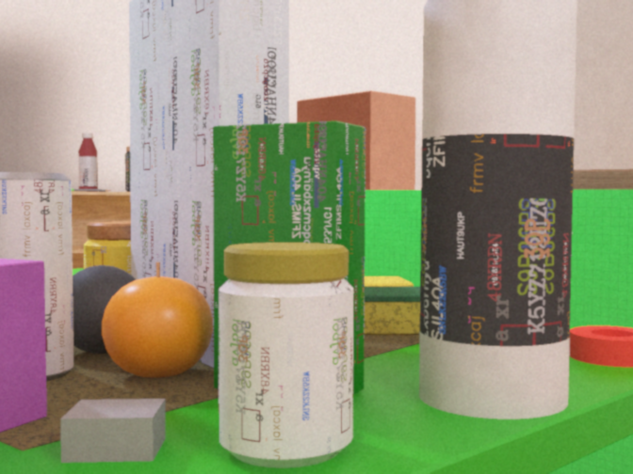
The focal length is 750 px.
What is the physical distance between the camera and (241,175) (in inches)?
17.93

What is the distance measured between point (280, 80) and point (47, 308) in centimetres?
21.8

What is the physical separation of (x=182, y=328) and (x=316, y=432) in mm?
170

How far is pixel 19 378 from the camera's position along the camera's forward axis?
15.62 inches

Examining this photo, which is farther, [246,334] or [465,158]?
[465,158]

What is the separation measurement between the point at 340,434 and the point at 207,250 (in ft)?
0.729

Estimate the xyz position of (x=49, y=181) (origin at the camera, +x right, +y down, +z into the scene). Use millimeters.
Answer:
(-168, -35, 485)

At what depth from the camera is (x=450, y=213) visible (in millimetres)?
414

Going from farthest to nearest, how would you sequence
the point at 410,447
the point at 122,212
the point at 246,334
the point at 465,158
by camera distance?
the point at 122,212 → the point at 465,158 → the point at 410,447 → the point at 246,334

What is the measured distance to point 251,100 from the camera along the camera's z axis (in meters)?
0.521

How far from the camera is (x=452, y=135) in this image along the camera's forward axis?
0.412m

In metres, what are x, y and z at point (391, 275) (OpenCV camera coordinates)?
(0.121, 0.062, 1.215)

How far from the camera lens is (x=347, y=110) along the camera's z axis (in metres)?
2.896

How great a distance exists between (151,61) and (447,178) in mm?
305

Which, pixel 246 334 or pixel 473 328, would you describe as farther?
pixel 473 328

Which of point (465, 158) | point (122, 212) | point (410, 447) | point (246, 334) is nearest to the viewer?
point (246, 334)

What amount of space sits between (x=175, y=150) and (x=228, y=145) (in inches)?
5.03

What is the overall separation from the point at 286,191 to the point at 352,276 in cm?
6.4

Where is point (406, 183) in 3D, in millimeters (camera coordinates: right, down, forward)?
(354, -209, 2951)

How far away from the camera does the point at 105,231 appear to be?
676mm

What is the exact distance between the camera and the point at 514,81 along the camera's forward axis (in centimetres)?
39.7

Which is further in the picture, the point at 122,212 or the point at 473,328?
the point at 122,212

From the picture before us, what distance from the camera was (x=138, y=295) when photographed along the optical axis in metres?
0.481
